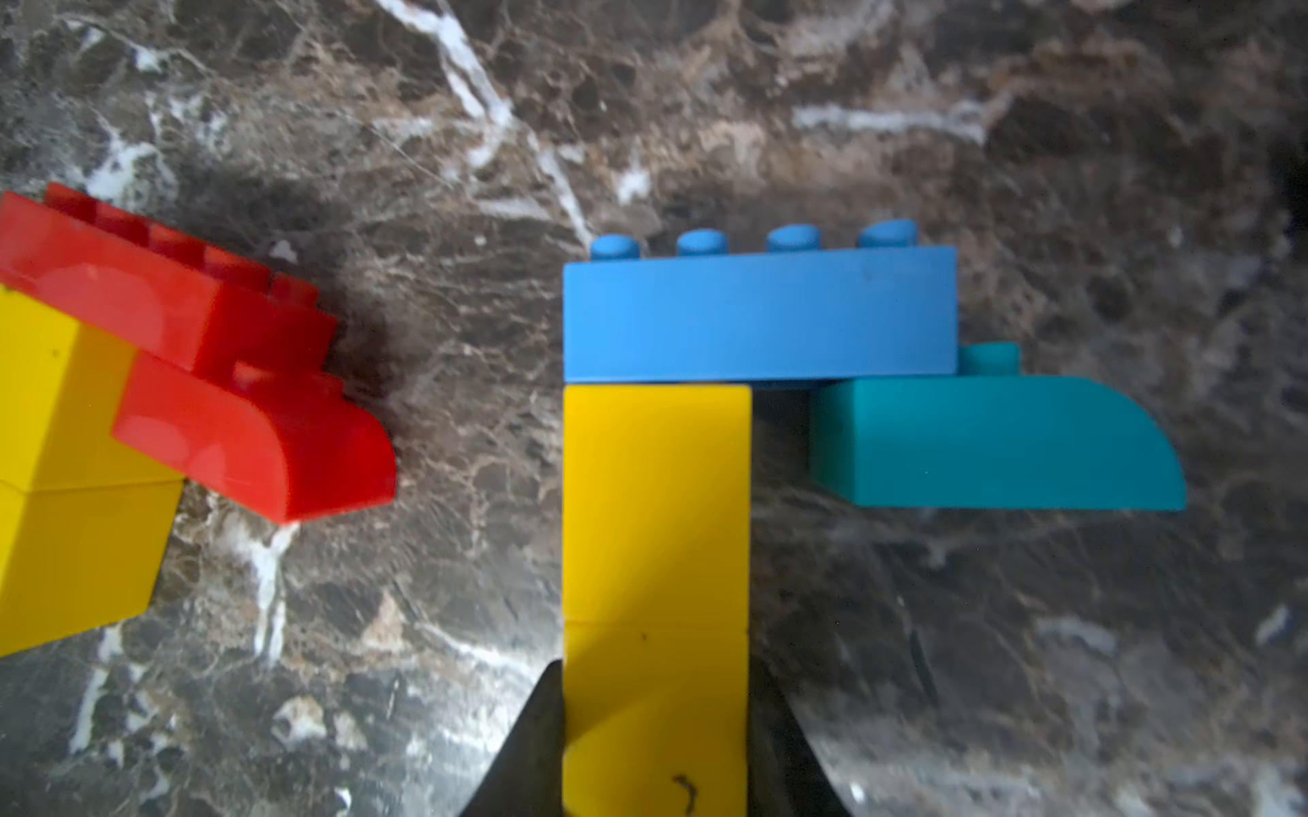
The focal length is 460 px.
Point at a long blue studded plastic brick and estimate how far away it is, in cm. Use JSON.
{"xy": [801, 310], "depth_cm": 7.4}
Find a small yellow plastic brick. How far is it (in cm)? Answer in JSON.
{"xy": [656, 687], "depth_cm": 7.9}
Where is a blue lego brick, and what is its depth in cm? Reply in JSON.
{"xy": [978, 440], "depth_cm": 7.1}
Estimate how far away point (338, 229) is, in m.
0.127
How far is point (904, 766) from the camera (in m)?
0.103
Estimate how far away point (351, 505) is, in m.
0.110
